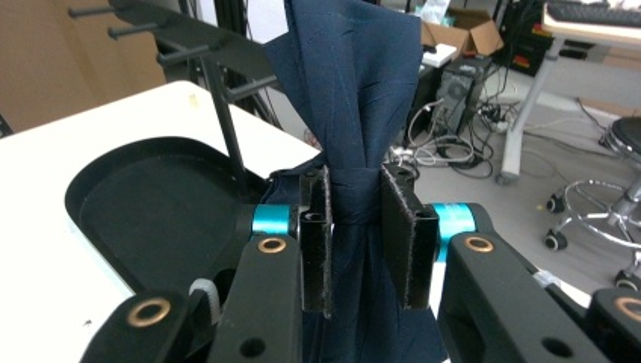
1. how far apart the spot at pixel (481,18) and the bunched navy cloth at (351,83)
2.69 m.
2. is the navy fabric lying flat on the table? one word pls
No
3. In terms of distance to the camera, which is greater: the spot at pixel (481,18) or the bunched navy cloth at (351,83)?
The spot at pixel (481,18).
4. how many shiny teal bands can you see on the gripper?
There are two teal bands, one on each side.
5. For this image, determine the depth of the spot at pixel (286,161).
0.44 m.
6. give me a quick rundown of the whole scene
A gripper with black jaws is pinching a bunched piece of dark blue fabric over a white table. A black tray and a dark rack with pegs are on the left. Behind it there's a grey floor with tangled cables, a cardboard box, a desk and a wheeled stool.
